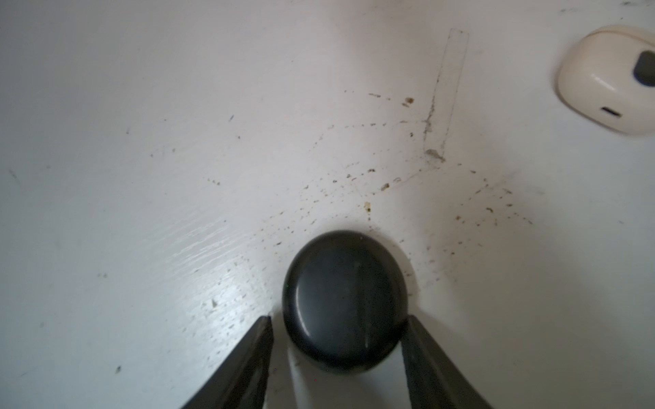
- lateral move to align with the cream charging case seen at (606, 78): right by 131 mm
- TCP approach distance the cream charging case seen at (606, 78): 60 mm
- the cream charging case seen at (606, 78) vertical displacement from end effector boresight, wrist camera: up by 86 mm
